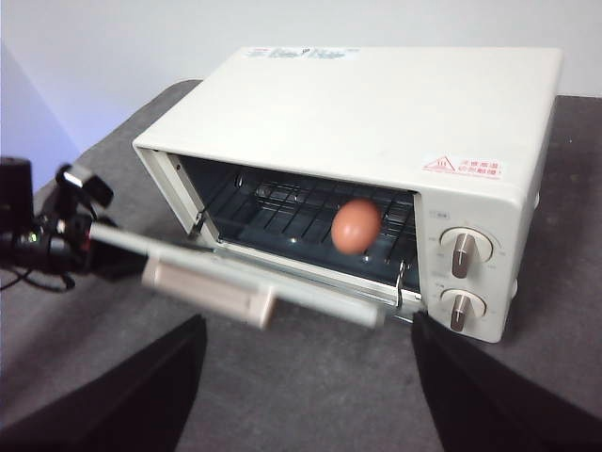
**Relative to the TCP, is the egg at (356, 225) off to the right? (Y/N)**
Y

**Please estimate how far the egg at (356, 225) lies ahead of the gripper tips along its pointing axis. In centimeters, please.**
About 25.9 cm

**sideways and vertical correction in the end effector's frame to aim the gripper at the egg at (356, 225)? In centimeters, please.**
4.4 cm right / 7.0 cm down

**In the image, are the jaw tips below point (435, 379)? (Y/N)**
N

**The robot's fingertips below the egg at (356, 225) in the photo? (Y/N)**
Y

